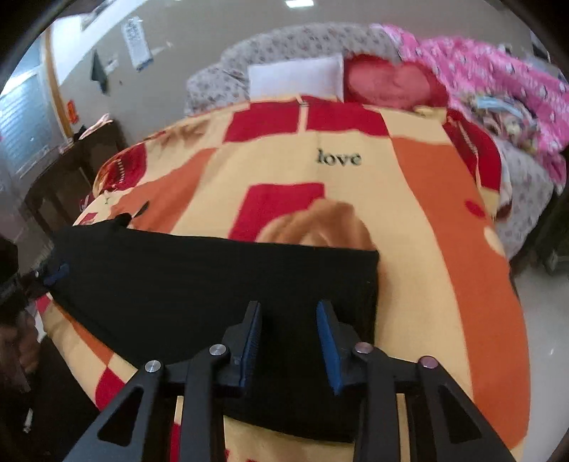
Of the spot at (151, 309) and the spot at (438, 283), which one is farther from the camera? Use a full sentence.
Of the spot at (438, 283) and the spot at (151, 309), the one sitting further away is the spot at (151, 309).
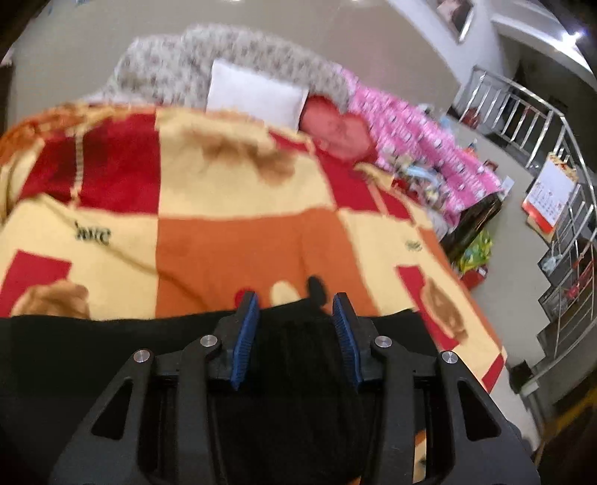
Of the spot at (362, 251) and the spot at (219, 354), which one is farther from the camera? Use a full sentence.
Of the spot at (219, 354) and the spot at (362, 251), the one sitting further away is the spot at (362, 251).
